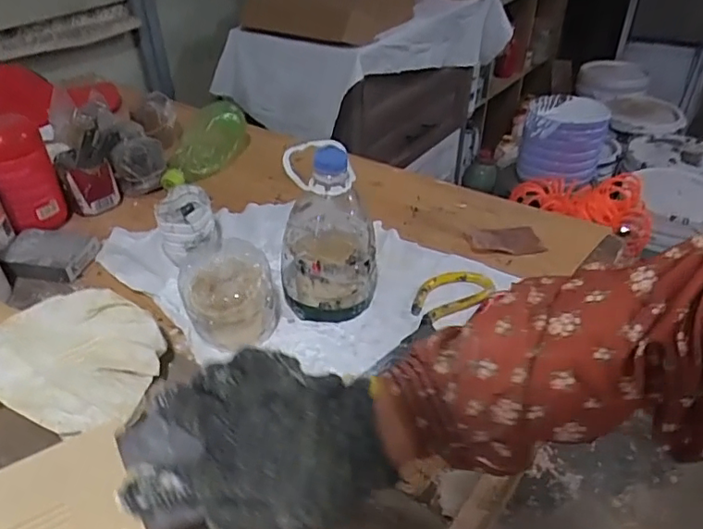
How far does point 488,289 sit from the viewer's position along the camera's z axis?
0.601 meters

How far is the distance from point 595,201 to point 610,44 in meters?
1.116

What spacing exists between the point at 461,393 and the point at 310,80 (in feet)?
3.723

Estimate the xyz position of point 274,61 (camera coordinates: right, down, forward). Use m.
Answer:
(-0.183, -0.469, 1.314)

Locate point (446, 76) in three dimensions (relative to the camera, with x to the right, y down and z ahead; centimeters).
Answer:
(25.6, -51.1, 157.5)

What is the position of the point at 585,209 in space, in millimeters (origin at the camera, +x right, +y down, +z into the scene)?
(577, -132, 1426)

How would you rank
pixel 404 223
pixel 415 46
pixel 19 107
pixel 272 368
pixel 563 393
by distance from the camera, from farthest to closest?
pixel 415 46
pixel 19 107
pixel 404 223
pixel 272 368
pixel 563 393

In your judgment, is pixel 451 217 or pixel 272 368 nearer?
pixel 272 368

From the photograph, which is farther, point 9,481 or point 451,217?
point 451,217

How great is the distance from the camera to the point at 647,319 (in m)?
0.299

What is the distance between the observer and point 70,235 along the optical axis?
673 mm

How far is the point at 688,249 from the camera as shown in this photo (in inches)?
12.25

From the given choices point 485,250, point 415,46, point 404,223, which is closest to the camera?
point 485,250

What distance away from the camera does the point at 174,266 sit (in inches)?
25.20

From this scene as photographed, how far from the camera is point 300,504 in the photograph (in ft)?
0.958

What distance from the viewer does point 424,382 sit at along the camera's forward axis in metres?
0.316

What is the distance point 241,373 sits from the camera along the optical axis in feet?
1.085

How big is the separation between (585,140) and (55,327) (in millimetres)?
1410

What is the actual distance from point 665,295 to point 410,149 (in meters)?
1.421

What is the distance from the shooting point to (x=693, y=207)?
5.166 feet

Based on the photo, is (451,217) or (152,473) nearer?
(152,473)

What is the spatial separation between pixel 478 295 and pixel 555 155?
1.134 meters

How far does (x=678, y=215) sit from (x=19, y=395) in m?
1.589
